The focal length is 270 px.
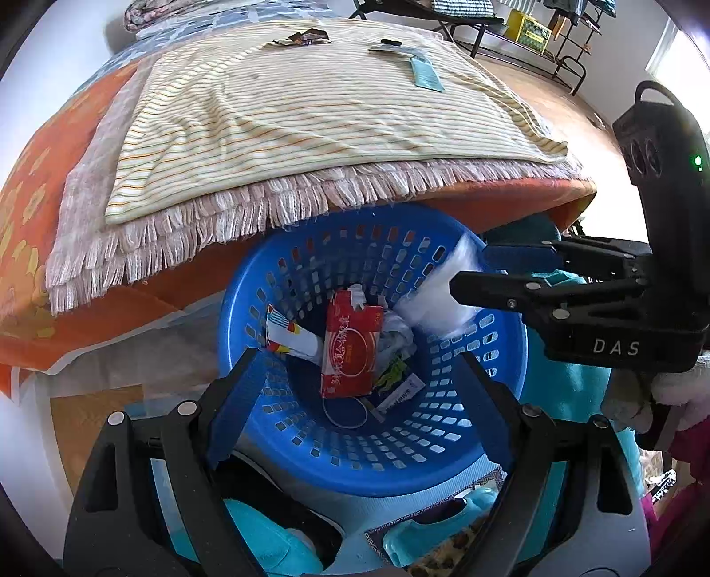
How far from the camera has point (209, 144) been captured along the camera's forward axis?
177 mm

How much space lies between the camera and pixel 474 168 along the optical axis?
8.28 inches

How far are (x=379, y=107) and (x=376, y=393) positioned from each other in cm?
36.7

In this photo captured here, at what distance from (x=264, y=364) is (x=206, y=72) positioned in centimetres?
34.6

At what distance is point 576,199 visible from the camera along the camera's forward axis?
320mm

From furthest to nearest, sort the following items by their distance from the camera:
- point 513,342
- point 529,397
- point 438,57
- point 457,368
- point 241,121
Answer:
point 438,57 → point 529,397 → point 513,342 → point 241,121 → point 457,368

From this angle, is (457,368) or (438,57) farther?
(438,57)

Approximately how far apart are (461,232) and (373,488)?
22.3 centimetres

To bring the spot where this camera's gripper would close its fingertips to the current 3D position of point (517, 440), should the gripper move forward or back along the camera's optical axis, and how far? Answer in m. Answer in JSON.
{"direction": "back", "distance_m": 0.072}

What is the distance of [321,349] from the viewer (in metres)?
0.36

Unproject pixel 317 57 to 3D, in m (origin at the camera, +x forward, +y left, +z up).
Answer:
(0.263, 0.049, 0.287)

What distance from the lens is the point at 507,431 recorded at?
6.2 centimetres

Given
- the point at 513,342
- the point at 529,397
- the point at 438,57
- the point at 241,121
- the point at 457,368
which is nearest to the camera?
the point at 457,368

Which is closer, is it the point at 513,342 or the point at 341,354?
the point at 513,342

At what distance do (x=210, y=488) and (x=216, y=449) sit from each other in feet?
0.07

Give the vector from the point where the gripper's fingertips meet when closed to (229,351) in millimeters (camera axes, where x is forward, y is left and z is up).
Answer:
(45, 90, -16)

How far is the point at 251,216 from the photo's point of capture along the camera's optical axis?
0.16 meters

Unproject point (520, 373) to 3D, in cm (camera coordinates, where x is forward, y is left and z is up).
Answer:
(18.5, -13.3, -7.6)

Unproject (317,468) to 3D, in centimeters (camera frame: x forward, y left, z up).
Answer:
(15.1, 2.6, -12.6)

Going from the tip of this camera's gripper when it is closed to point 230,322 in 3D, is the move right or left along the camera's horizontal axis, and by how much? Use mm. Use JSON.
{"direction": "left", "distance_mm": 93}

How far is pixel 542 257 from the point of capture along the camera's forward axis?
0.14 metres

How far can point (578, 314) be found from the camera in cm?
7.3

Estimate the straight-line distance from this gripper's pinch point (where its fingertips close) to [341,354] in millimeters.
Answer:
236

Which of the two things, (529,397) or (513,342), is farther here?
(529,397)

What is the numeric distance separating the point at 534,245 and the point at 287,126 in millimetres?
204

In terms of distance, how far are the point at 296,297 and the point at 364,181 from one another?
0.18m

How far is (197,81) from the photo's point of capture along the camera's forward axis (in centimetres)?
21.5
